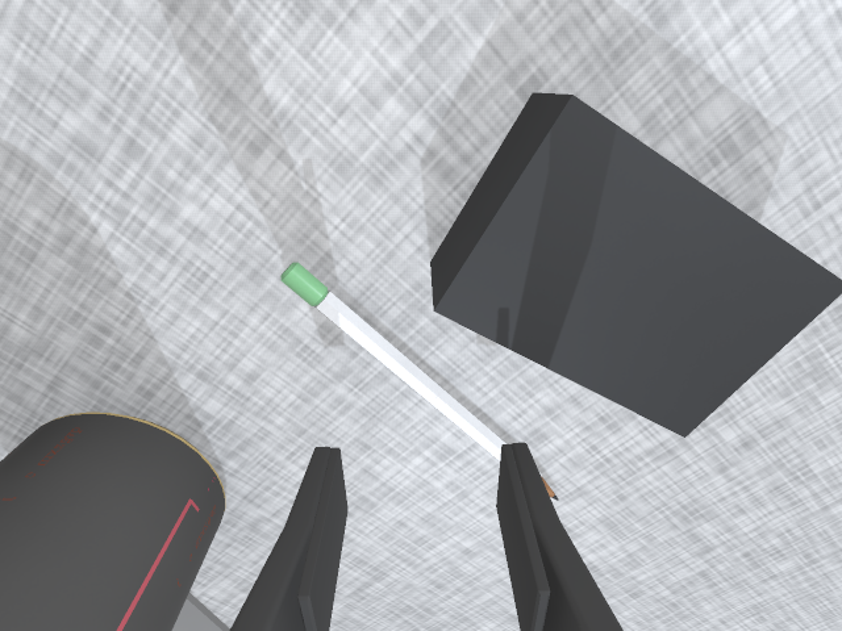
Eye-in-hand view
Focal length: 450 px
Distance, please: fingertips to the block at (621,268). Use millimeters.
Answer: about 74 mm
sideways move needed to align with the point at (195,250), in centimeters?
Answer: left 6.6 cm
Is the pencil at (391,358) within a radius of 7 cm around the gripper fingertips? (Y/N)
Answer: Y
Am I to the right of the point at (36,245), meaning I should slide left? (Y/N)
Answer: Y
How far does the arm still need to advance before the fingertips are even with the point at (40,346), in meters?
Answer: about 0.038 m
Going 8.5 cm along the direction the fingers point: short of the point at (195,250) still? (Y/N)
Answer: N
